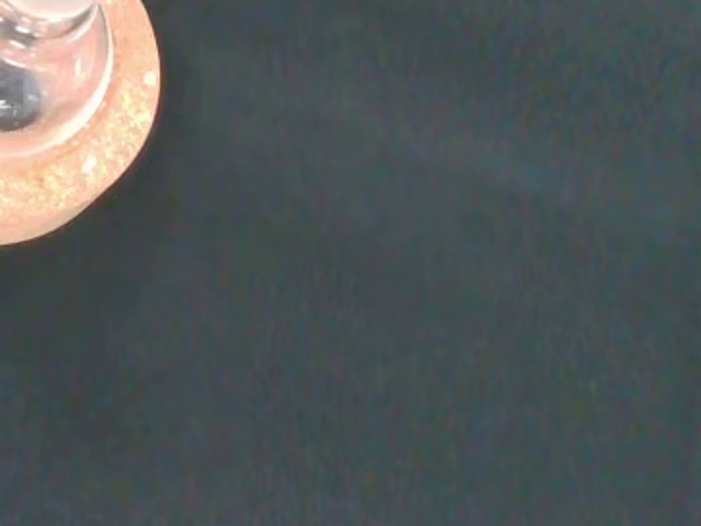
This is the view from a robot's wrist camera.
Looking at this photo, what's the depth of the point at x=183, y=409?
30.1 centimeters, roughly.
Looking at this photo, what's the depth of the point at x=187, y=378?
30.3 centimeters, roughly.
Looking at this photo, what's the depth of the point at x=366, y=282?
33.3 centimeters, roughly.
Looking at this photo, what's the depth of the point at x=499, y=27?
37.2 centimeters, roughly.
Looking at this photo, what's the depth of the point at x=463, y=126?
35.8 centimeters, roughly.
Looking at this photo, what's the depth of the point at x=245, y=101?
32.6 centimeters, roughly.
